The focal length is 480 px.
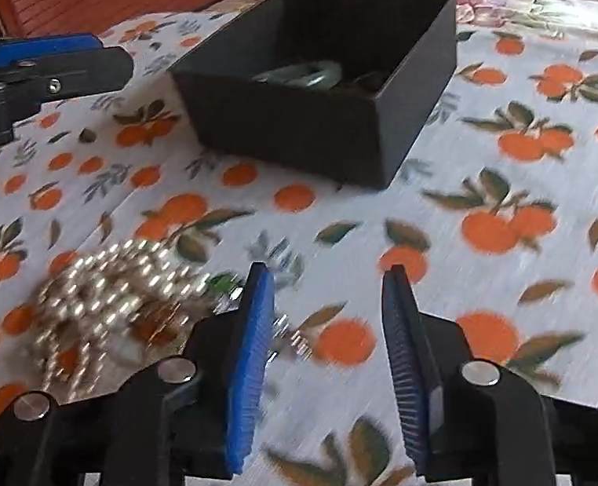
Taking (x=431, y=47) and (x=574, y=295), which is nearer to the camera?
(x=574, y=295)

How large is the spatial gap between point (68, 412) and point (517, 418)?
0.075 m

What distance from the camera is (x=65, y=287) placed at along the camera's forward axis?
21.1 centimetres

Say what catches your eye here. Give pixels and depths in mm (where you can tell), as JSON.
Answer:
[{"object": "box", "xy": [323, 96], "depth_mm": 208}, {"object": "pearl necklace", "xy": [111, 300]}]

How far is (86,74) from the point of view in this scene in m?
0.167

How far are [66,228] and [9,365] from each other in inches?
3.65

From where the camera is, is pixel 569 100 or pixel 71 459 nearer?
pixel 71 459

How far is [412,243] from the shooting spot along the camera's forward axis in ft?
0.701

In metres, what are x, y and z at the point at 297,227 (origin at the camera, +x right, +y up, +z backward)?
(-0.001, 0.008, -0.234)

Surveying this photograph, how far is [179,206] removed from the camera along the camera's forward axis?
260mm

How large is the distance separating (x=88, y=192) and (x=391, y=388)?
21.7 centimetres

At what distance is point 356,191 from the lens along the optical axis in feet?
0.791

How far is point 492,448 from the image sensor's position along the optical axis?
0.065 m

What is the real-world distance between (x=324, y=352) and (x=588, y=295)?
0.110 m

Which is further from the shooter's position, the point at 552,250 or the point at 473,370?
the point at 552,250

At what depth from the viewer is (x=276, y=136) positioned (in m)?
0.246

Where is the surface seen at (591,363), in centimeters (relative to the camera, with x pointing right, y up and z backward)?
(10.8, -5.0, -15.6)

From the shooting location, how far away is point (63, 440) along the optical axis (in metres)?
0.071
